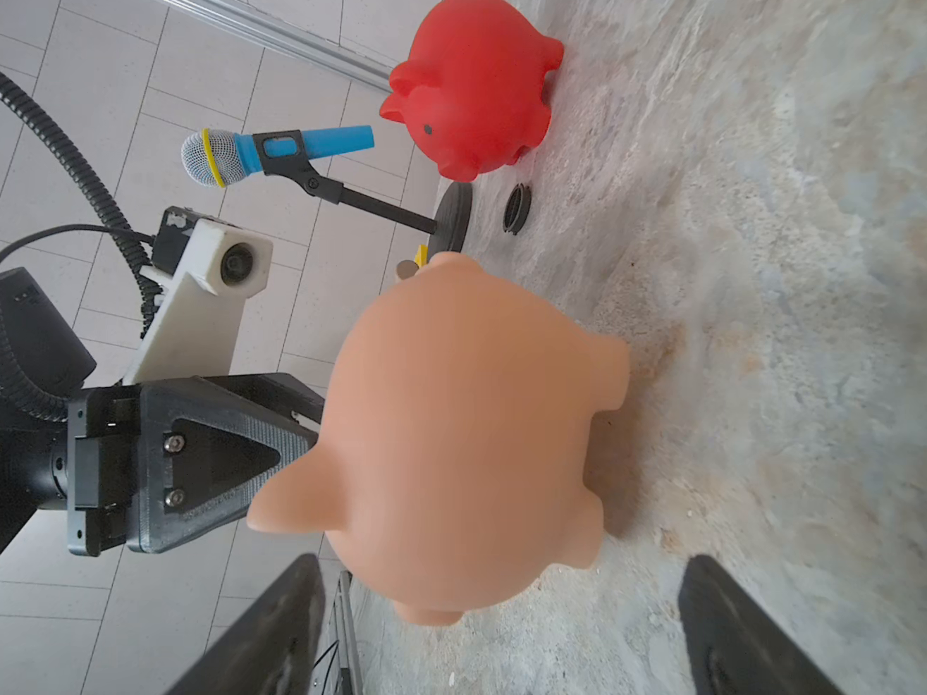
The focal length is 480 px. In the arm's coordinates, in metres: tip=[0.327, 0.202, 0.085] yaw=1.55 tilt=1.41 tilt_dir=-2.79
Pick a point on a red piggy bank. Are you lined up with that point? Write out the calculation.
Red piggy bank: at (468, 104)
Where the gripper would land if it went straight down: (773, 609)
Offset right in the image ≈ -0.066 m
Offset up in the image ≈ 0.285 m
Image right, in the arm's axes = (cos(yaw), sin(yaw)) = (cos(1.55), sin(1.55)) = (0.021, 1.000)
Image up, in the arm's axes = (-sin(yaw), cos(yaw)) = (-1.000, 0.021)
Move = offset right × image right + offset up × image up = -0.066 × (0.021, 1.000) + 0.285 × (-1.000, 0.021) = (-0.286, -0.060) m
Target = tip + move = (0.327, 0.202) + (-0.286, -0.060) = (0.041, 0.142) m
Distance to move = √((-0.286)² + (-0.060)²) = 0.292 m
Lined up (within 0.02 m)? 0.292 ≥ 0.02, so no
